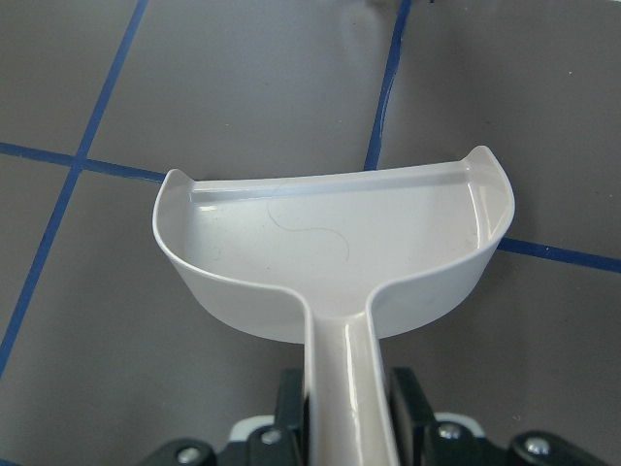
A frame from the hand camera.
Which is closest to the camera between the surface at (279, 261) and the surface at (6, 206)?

The surface at (279, 261)

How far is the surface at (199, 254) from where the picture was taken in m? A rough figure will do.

Approximately 0.30 m

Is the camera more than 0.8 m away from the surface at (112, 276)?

No

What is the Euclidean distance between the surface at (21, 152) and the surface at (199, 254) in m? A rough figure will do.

Approximately 0.22 m

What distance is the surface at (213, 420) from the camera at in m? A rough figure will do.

Approximately 0.32 m

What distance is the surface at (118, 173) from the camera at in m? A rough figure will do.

Approximately 0.38 m

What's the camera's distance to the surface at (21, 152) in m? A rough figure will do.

Approximately 0.39 m

